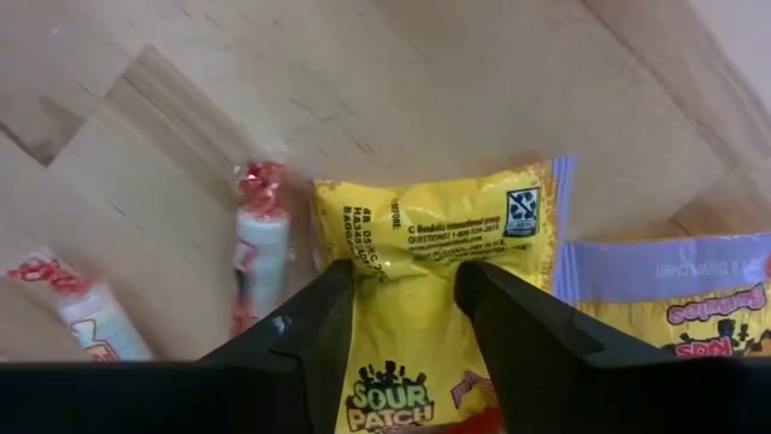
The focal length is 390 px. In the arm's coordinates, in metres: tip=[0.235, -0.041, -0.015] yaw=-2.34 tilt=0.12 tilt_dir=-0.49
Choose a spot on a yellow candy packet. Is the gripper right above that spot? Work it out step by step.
Yellow candy packet: at (434, 242)
Spot straight below the gripper: (421, 282)
Error right in the picture ≈ 0.002 m
Error up in the picture ≈ 0.015 m
Picture right, in the arm's axes = (cos(yaw), sin(yaw)) = (cos(-2.34), sin(-2.34)) = (-0.696, -0.718)
Picture up, in the arm's axes = (-sin(yaw), cos(yaw)) = (0.718, -0.696)
Move = error right × picture right + error up × picture up = 0.002 × (-0.696, -0.718) + 0.015 × (0.718, -0.696) = (0.009, -0.012) m
Goal = tip + move = (0.235, -0.041) + (0.009, -0.012) = (0.244, -0.053) m
Distance to move = √(0.009² + (-0.012)²) = 0.015 m
Lined up (within 0.02 m)? 0.015 < 0.02, so yes
